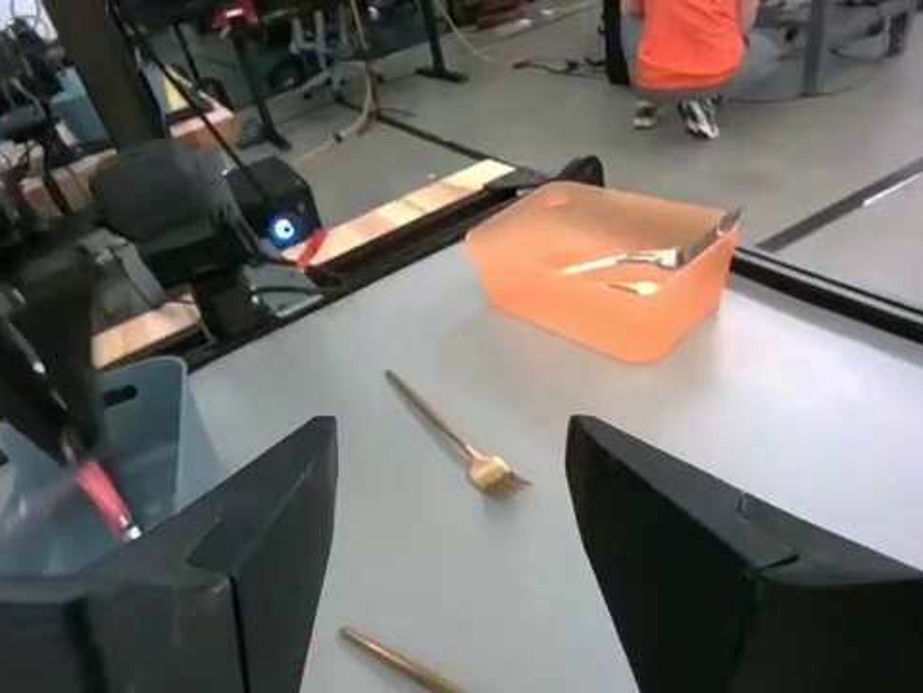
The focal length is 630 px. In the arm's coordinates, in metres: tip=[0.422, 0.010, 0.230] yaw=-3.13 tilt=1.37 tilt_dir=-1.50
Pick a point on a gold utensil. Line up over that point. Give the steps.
Gold utensil: pixel (400, 661)
Spot straight below the gripper: below the picture
Error right in the picture ≈ -0.077 m
Error up in the picture ≈ 0.096 m
Picture right, in the arm's axes = (cos(yaw), sin(yaw)) = (cos(-3.13), sin(-3.13)) = (-1.000, -0.012)
Picture up, in the arm's axes = (-sin(yaw), cos(yaw)) = (0.012, -1.000)
Move = error right * picture right + error up * picture up = -0.077 * (-1.000, -0.012) + 0.096 * (0.012, -1.000) = (0.078, -0.095) m
Target = tip + move = (0.422, 0.010) + (0.078, -0.095) = (0.500, -0.085) m
Distance to move = sqrt(0.078^2 + (-0.095)^2) = 0.123 m
Lined up already (within 0.02 m)? 0.123 >= 0.02, so no
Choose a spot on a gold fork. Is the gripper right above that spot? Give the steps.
Gold fork: pixel (495, 480)
Spot straight below the gripper: below the picture
Error right in the picture ≈ -0.016 m
Error up in the picture ≈ 0.202 m
Picture right, in the arm's axes = (cos(yaw), sin(yaw)) = (cos(-3.13), sin(-3.13)) = (-1.000, -0.012)
Picture up, in the arm's axes = (-sin(yaw), cos(yaw)) = (0.012, -1.000)
Move = error right * picture right + error up * picture up = -0.016 * (-1.000, -0.012) + 0.202 * (0.012, -1.000) = (0.018, -0.202) m
Target = tip + move = (0.422, 0.010) + (0.018, -0.202) = (0.440, -0.192) m
Distance to move = sqrt(0.018^2 + (-0.202)^2) = 0.203 m
Lined up (within 0.02 m)? 0.203 >= 0.02, so no
